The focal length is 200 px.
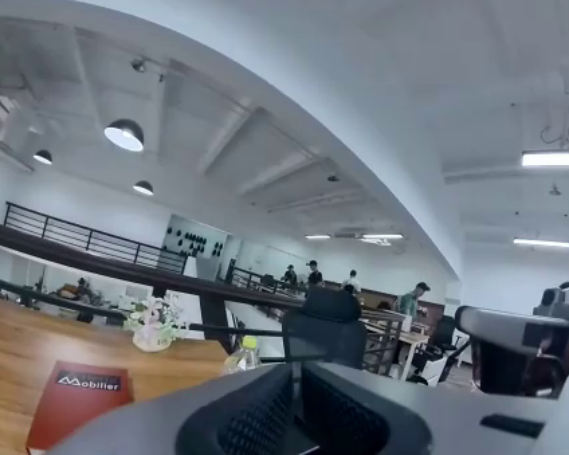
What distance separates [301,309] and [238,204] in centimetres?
630.5

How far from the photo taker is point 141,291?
4.92 metres

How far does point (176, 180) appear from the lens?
18.705 feet

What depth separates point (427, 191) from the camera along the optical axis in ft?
8.06

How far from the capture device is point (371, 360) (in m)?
1.89

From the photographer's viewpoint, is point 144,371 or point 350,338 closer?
point 144,371

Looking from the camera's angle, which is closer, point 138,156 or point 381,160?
point 381,160

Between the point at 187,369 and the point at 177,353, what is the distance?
0.342ft

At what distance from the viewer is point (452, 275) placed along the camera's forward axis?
3484mm

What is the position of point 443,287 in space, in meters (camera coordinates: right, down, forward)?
(3.860, 1.344, 3.970)

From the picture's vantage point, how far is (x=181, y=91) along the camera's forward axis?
314.5 cm

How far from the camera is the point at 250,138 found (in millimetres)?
4183

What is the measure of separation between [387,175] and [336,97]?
32.77 inches

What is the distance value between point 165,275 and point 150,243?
20.002 ft

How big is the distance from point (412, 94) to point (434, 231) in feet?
6.09

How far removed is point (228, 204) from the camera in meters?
6.72

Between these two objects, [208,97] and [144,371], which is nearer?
[144,371]

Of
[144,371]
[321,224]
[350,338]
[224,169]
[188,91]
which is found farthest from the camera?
[321,224]

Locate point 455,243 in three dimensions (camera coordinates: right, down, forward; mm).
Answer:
(3395, 206, 3299)

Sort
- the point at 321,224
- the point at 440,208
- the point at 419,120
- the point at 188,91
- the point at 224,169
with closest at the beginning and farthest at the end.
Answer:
the point at 419,120 → the point at 440,208 → the point at 188,91 → the point at 224,169 → the point at 321,224

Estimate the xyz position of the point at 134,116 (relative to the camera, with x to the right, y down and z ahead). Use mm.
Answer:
(-3175, -2488, 3678)

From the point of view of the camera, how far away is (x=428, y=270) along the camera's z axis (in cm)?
438.5

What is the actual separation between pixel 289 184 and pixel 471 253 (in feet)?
15.88
